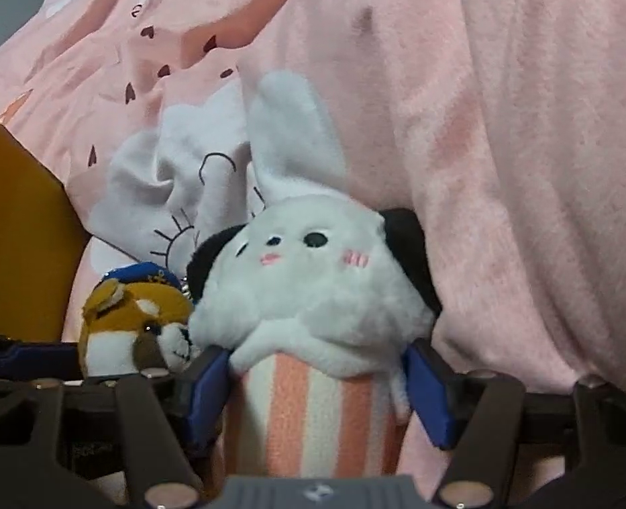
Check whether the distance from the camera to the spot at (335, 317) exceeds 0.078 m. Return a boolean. True
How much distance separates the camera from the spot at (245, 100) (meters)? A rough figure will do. About 0.23 m.
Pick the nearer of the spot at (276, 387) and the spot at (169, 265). That's the spot at (276, 387).
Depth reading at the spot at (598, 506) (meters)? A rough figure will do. 0.05 m, roughly.
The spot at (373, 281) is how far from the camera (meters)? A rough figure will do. 0.13 m.
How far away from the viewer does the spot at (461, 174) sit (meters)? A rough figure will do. Roughly 0.13 m.
